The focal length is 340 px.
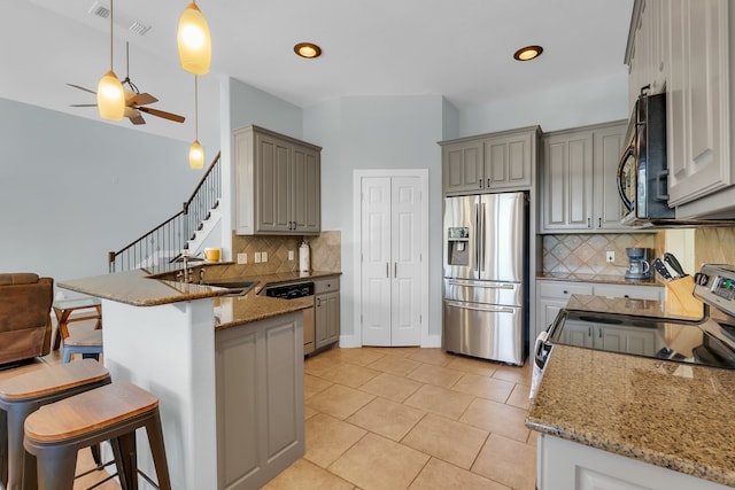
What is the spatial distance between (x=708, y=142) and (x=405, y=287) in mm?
3427

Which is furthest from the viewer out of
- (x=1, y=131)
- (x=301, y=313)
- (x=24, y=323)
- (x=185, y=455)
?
(x=1, y=131)

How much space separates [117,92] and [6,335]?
114 inches

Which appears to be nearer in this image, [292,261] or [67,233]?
[292,261]

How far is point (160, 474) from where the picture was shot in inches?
51.9

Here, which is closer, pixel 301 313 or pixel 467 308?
pixel 301 313

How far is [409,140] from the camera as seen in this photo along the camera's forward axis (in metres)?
4.13

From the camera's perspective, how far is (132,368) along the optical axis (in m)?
1.73

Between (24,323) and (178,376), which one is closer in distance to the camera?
(178,376)

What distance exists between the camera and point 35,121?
5.69m

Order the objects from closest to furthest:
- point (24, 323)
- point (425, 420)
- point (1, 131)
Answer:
point (425, 420) → point (24, 323) → point (1, 131)

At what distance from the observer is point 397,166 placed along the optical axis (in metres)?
4.13

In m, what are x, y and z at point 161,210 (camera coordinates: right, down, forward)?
(-4.50, -0.75, 7.41)

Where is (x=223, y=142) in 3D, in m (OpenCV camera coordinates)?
(-1.58, -1.12, 3.72)

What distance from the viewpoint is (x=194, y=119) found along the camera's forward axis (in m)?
5.80

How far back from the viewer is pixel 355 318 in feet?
13.6

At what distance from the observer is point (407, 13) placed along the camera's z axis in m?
2.65

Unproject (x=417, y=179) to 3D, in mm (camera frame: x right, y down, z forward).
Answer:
(604, -791, 4102)

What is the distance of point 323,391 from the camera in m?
2.94

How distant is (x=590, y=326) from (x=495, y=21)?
250cm

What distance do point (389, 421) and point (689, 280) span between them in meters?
1.96

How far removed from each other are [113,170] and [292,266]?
4868 millimetres

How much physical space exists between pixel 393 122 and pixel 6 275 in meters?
4.30
